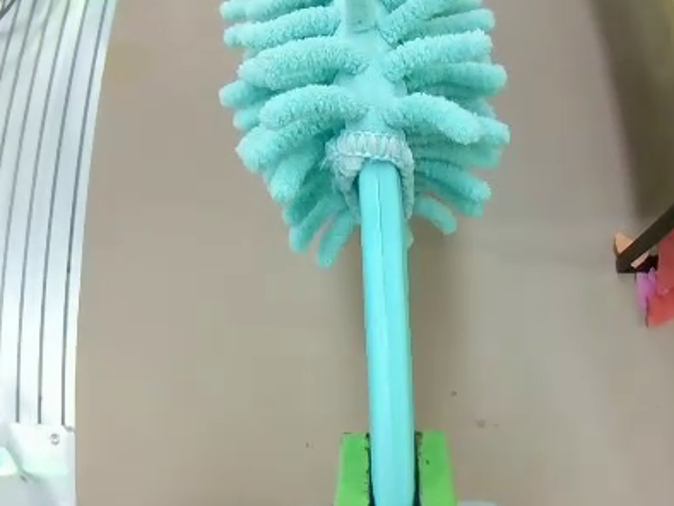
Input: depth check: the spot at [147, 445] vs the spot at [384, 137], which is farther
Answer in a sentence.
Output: Ranking the spot at [147, 445] and the spot at [384, 137] by depth, the farther comes out as the spot at [147, 445].
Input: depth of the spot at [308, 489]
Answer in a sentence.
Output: Measured from the camera, the spot at [308, 489] is 0.388 metres away.
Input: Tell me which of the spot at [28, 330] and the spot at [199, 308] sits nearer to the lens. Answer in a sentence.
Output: Between the spot at [28, 330] and the spot at [199, 308], the one more in the foreground is the spot at [199, 308].
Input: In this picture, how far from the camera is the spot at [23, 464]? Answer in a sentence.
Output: The camera sees the spot at [23, 464] at a depth of 0.554 metres.
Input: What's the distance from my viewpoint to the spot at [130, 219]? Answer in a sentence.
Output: From the lens, the spot at [130, 219] is about 0.456 metres away.
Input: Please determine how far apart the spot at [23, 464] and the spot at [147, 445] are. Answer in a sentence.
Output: The straight-line distance between the spot at [23, 464] and the spot at [147, 445] is 0.251 metres.
